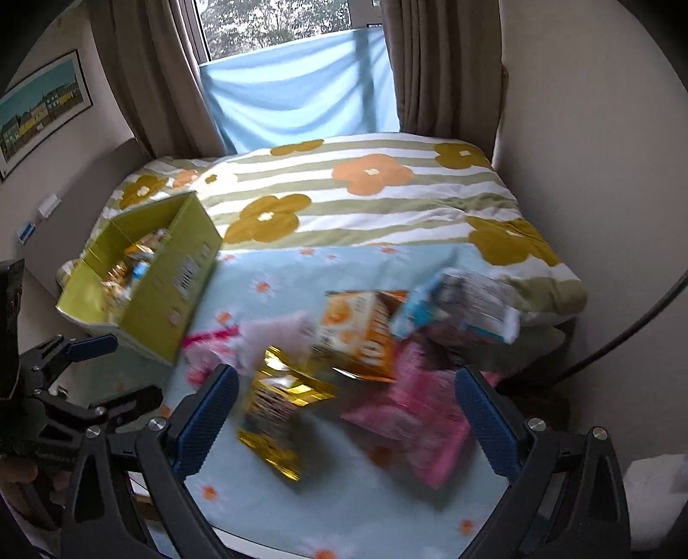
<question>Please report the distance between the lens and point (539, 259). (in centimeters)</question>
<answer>46.3 centimeters</answer>
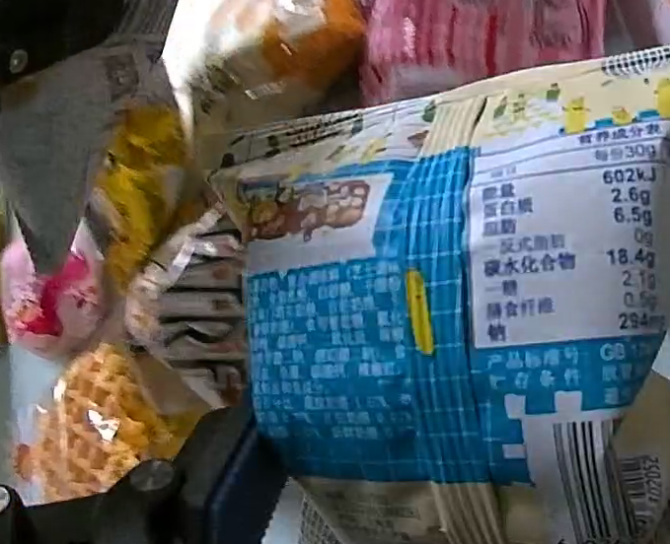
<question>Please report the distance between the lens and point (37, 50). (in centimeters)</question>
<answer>11.7 centimeters</answer>
